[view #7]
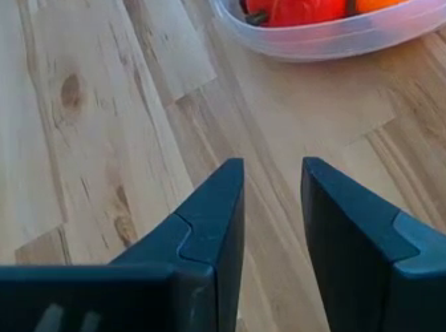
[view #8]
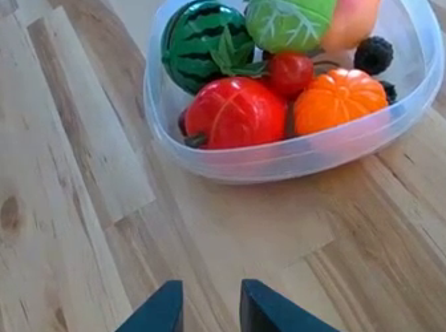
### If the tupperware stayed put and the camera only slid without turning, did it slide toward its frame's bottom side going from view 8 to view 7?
yes

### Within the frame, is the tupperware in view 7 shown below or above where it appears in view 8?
above

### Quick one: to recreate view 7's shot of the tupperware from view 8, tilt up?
no

